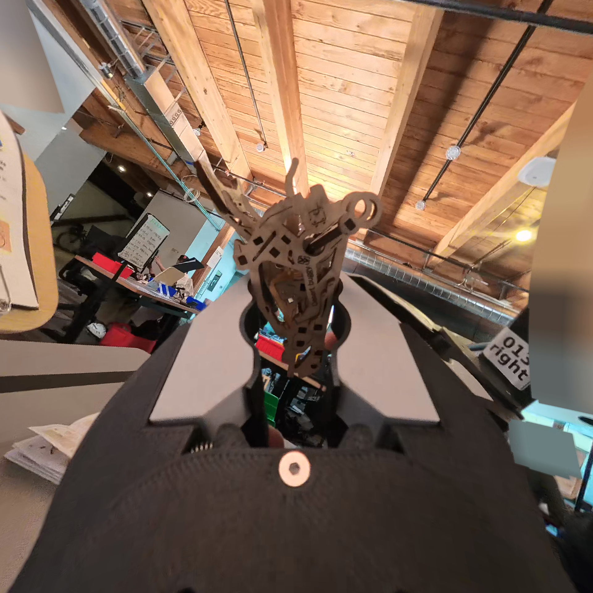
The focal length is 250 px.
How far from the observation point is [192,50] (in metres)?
2.811

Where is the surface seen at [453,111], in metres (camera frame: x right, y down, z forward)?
(1.437, -1.697, 2.280)

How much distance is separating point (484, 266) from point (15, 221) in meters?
4.932

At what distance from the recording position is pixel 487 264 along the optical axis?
3869 mm

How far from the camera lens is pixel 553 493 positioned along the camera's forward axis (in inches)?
61.68

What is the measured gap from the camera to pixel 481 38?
5.861 ft

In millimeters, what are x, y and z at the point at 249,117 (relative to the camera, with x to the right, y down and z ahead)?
(-676, -2558, 3550)

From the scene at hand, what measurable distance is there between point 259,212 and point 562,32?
12.031 ft

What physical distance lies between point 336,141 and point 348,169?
45.2cm

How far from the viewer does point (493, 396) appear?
0.158 m

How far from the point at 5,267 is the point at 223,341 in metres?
0.296

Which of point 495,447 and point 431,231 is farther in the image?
point 431,231

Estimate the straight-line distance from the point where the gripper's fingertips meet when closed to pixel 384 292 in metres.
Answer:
0.066

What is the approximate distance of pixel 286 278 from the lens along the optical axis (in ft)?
0.388

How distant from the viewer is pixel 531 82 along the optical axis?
6.147ft

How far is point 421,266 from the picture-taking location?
4393 mm

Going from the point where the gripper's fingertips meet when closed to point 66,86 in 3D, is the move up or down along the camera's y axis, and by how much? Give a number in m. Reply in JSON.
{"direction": "up", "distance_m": 2.876}

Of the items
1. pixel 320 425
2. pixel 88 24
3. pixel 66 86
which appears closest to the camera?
pixel 320 425

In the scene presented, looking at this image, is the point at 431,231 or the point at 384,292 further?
the point at 431,231

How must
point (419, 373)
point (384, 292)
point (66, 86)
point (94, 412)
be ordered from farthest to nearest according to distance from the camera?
point (66, 86) → point (94, 412) → point (384, 292) → point (419, 373)

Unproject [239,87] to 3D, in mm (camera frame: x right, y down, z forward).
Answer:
(-725, -2657, 3164)

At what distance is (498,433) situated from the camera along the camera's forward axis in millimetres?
59

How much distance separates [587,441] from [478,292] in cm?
229.7

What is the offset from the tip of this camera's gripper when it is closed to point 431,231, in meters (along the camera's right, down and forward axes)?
(2.099, -0.992, 3.722)

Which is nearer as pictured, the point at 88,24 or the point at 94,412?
the point at 94,412

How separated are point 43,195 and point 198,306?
10.706 ft

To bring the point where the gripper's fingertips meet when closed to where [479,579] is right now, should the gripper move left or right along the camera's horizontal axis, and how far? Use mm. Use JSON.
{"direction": "right", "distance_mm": 27}
